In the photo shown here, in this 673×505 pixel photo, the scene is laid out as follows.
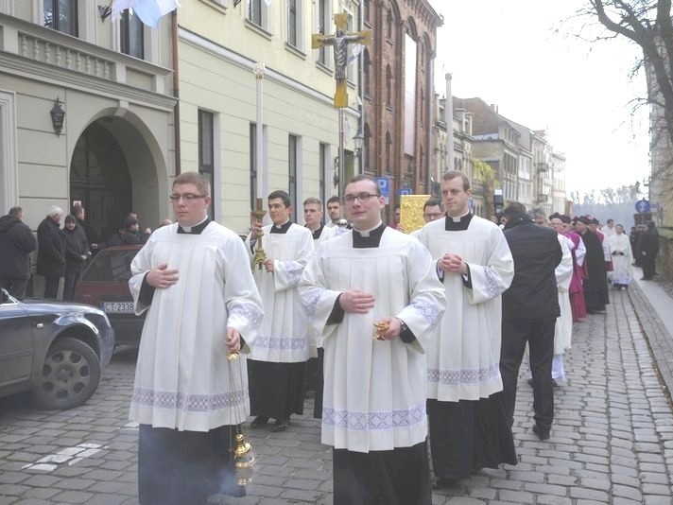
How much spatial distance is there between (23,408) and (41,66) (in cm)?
690

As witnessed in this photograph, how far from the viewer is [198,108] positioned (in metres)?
17.8

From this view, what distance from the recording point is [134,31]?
15.6 m

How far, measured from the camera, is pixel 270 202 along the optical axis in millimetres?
7267

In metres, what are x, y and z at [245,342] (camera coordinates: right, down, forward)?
(-0.54, 0.54, 4.64)

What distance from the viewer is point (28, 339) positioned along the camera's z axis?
7.19 metres

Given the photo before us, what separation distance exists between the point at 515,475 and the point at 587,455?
0.85 metres

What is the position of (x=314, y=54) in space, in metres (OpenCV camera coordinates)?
(-0.70, -6.27, 24.62)

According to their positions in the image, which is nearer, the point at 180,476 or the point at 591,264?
the point at 180,476

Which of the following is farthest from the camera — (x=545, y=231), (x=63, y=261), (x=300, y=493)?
(x=63, y=261)

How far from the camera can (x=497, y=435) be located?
5.63m

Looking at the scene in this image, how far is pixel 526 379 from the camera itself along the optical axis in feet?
30.2

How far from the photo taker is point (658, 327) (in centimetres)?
1369

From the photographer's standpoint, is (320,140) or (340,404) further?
(320,140)

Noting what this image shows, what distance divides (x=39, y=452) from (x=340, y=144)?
960 centimetres

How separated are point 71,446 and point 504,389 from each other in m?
3.57

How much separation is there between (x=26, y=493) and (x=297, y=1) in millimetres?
20220

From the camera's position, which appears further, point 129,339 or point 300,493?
point 129,339

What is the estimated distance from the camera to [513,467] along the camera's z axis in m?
5.83

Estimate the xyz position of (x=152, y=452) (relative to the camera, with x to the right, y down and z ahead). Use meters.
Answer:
(-1.11, 1.21, 4.71)

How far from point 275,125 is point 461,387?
1701 cm

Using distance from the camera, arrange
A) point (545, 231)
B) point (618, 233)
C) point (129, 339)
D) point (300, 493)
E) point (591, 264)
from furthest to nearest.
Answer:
1. point (618, 233)
2. point (591, 264)
3. point (129, 339)
4. point (545, 231)
5. point (300, 493)

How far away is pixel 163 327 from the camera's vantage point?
469cm
